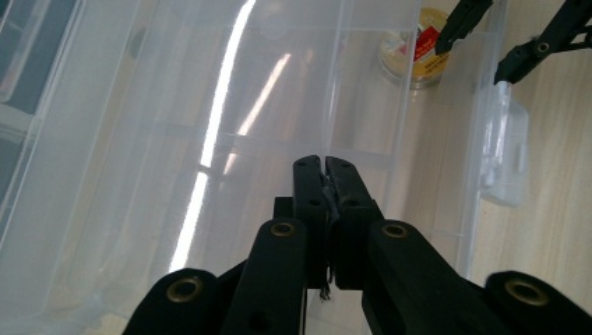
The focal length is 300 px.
**Find the depth of the spot at pixel (427, 145).
[A] 53.1 centimetres
[B] 27.2 centimetres
[C] 103.3 centimetres**
B

**distance the spot at pixel (560, 242) and the spot at pixel (411, 268)
[A] 25.0 centimetres
[B] 36.9 centimetres**
A

**How far back from the lens is the spot at pixel (391, 140)?
[A] 13.0 centimetres
[B] 28.3 centimetres**
B

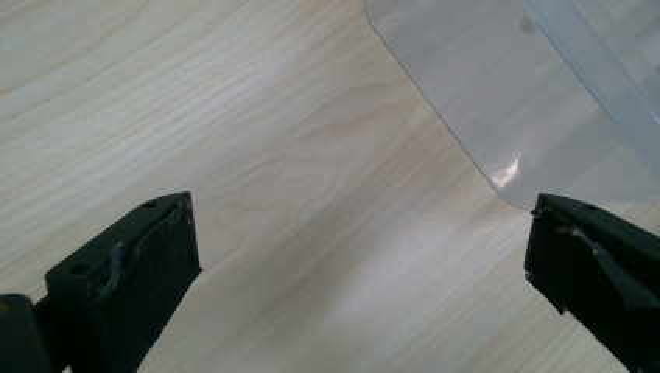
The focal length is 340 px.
**Find the depth of the spot at pixel (234, 61).
[A] 56.4 centimetres
[B] 97.3 centimetres
[C] 32.7 centimetres
[D] 19.0 centimetres**
D

**distance the spot at pixel (64, 135) and the spot at pixel (234, 61)
[A] 13.8 centimetres
[B] 19.9 centimetres
[C] 9.6 centimetres**
C

**How far back from the lens is the spot at pixel (242, 223)?
[A] 17.9 centimetres
[B] 48.1 centimetres
[C] 79.0 centimetres
[D] 29.3 centimetres**
A

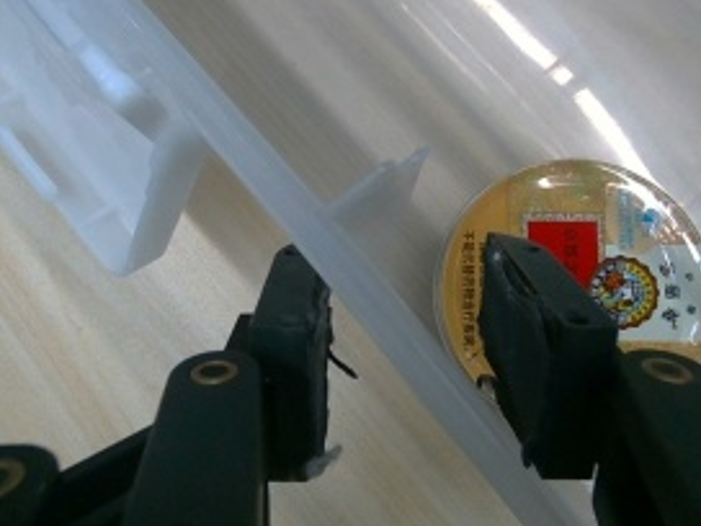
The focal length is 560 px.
**Find the depth of the spot at pixel (444, 202).
[A] 8.5 centimetres
[B] 17.1 centimetres
[C] 4.2 centimetres**
B

**distance the spot at pixel (387, 11) and the spot at pixel (594, 50)
[A] 2.9 centimetres
[B] 6.6 centimetres
[C] 1.9 centimetres
[D] 4.3 centimetres**
B

**How far back from the lens is the spot at pixel (676, 346)?
[A] 30.6 centimetres
[B] 14.0 centimetres
[C] 67.0 centimetres**
B

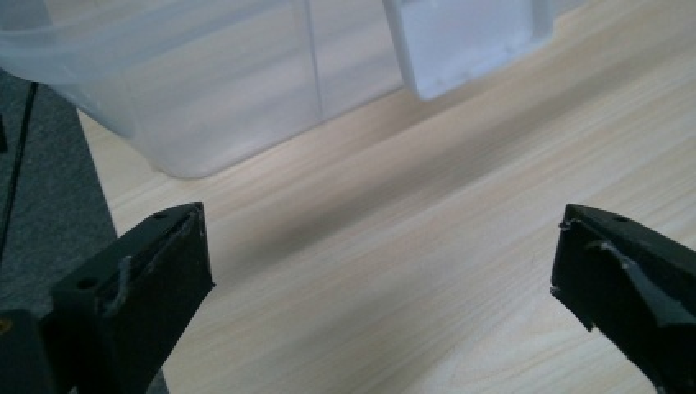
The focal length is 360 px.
**Find the depth of the spot at pixel (265, 20).
[A] 17.1 centimetres
[B] 24.2 centimetres
[C] 12.1 centimetres
[D] 34.3 centimetres**
C

**distance the spot at pixel (145, 240) and the spot at pixel (663, 59)
[A] 13.9 centimetres
[B] 28.6 centimetres
[C] 6.7 centimetres
[D] 58.8 centimetres**
B

**How far back from the lens is the spot at pixel (360, 137)?
[A] 28.7 centimetres
[B] 19.8 centimetres**
B

